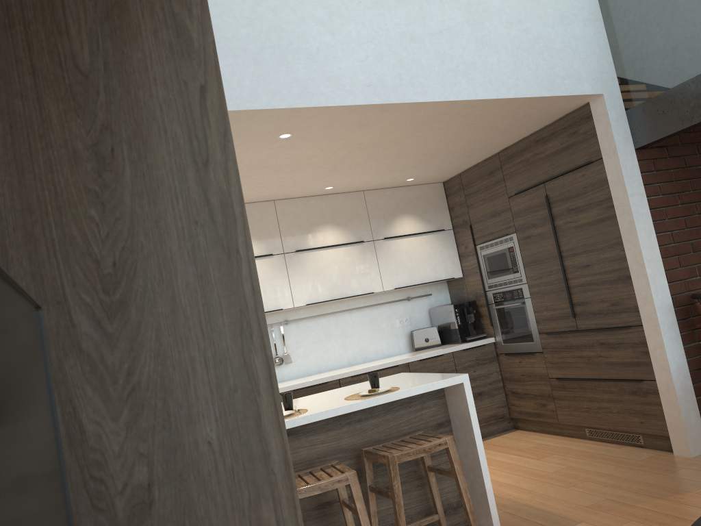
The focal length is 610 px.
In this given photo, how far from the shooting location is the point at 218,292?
1.83 feet

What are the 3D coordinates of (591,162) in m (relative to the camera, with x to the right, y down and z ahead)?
(1.67, -0.69, 4.21)

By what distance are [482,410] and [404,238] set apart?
1702 millimetres

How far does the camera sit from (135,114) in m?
0.55

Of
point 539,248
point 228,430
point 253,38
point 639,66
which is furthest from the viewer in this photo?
point 539,248

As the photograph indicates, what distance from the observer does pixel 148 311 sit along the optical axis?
0.53 meters

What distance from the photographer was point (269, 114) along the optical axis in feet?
10.5

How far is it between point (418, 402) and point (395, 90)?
176cm

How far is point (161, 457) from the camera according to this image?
0.52 m

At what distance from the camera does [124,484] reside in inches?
19.8

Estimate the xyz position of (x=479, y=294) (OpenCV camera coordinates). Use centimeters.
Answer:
(120, 29, 565)

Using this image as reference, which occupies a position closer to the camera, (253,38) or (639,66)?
(253,38)

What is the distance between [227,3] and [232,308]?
117 inches

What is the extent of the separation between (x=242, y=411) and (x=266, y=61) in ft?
9.46

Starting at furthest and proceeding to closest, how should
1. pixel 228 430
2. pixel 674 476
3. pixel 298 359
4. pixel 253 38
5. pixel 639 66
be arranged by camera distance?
pixel 298 359, pixel 639 66, pixel 674 476, pixel 253 38, pixel 228 430

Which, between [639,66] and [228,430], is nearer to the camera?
[228,430]

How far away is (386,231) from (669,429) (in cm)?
278

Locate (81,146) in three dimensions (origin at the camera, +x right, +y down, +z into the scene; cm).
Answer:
(-24, -10, 53)

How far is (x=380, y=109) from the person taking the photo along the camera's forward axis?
3.48 m

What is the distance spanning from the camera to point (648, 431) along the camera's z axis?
4089mm

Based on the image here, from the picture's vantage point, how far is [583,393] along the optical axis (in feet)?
15.1

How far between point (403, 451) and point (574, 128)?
8.76 feet

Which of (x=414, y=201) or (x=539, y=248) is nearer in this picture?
(x=539, y=248)
